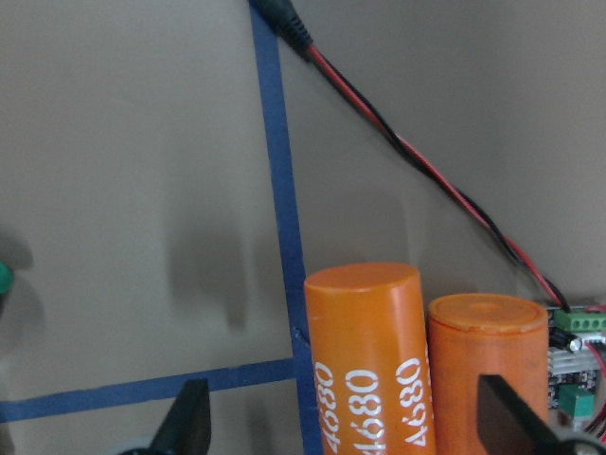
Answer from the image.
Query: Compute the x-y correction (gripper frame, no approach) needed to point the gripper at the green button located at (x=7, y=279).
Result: You'd move 13.6 centimeters left and 3.4 centimeters up.
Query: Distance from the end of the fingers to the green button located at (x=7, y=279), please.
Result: I'd put it at 14.2 centimeters.
